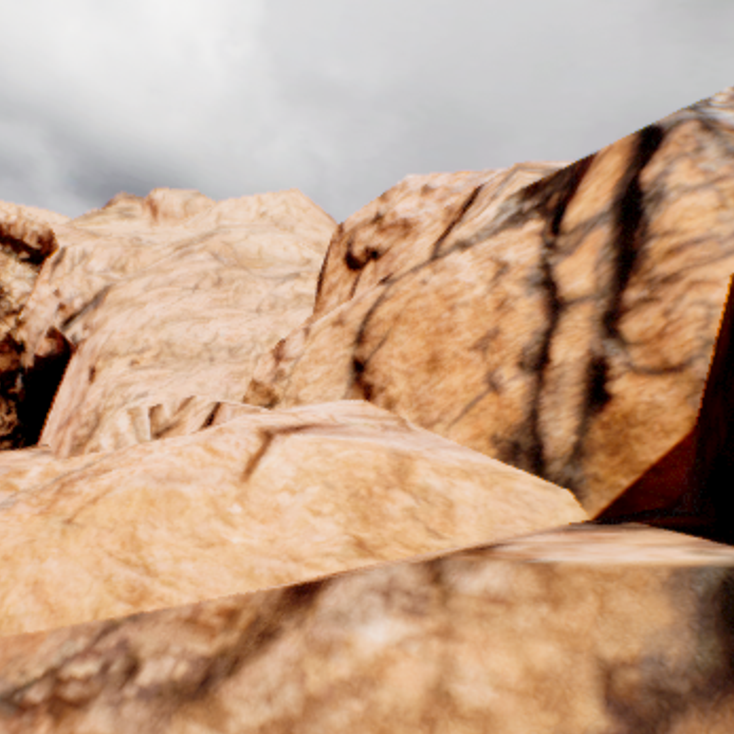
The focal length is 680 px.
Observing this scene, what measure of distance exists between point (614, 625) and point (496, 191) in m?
13.6

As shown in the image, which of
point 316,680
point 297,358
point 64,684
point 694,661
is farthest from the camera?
point 297,358

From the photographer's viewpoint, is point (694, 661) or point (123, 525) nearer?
point (694, 661)

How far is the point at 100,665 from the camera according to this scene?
345 centimetres

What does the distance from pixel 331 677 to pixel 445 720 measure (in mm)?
556

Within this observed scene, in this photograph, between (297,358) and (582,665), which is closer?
(582,665)

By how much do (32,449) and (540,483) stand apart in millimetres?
14331

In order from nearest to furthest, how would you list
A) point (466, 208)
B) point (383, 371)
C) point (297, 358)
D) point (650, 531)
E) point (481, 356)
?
point (650, 531) → point (481, 356) → point (383, 371) → point (297, 358) → point (466, 208)

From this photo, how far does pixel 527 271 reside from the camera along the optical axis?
12.5 metres

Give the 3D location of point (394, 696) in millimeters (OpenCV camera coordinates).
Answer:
(126, 1564, 3103)

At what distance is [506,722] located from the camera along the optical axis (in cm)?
292

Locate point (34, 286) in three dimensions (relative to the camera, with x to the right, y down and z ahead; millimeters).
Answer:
(-14038, -3392, 27231)

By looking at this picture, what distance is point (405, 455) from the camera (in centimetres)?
1024

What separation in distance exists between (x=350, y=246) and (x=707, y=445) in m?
15.9

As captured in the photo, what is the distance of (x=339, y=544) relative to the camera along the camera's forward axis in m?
8.75

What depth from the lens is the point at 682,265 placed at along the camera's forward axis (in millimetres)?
10134

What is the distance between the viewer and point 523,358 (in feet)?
36.7

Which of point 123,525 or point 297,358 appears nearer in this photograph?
point 123,525

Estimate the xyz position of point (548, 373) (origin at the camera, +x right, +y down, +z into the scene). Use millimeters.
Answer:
(2596, 167, 10679)

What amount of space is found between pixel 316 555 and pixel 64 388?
14556 mm

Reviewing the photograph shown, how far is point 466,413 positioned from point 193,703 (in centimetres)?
877

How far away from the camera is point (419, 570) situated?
3433 mm

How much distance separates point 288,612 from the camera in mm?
3409
